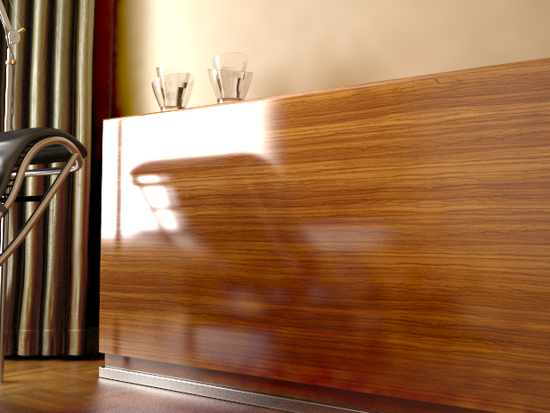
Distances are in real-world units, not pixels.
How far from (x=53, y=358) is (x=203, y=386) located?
3.12 ft

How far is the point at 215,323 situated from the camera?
2421mm

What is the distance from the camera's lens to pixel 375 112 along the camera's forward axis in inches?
82.7

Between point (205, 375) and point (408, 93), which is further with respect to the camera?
point (205, 375)

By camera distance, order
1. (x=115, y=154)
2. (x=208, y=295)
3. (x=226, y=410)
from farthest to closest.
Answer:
(x=115, y=154)
(x=208, y=295)
(x=226, y=410)

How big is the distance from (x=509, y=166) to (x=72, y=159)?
3.89ft

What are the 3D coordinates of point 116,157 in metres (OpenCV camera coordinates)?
(-0.55, -0.17, 2.71)

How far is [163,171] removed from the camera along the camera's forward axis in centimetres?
257

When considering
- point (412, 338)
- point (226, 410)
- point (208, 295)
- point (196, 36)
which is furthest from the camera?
point (196, 36)

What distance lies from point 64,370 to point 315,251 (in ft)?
3.91

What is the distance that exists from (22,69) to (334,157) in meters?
1.60

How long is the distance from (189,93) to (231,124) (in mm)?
429

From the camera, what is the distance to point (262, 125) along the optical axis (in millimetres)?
2327

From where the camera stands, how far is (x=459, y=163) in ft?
6.43

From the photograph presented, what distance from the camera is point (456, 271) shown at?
1964 millimetres

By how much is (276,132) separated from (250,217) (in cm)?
27

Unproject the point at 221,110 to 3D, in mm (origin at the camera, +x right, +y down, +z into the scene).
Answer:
(-167, -298, 2427)

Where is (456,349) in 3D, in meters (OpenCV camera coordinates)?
(0.43, 0.34, 1.96)

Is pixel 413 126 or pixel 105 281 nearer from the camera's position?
pixel 413 126

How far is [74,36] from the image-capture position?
10.6 ft

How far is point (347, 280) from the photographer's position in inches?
84.5

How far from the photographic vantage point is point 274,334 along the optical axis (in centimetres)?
229

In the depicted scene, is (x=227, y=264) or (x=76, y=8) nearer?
(x=227, y=264)
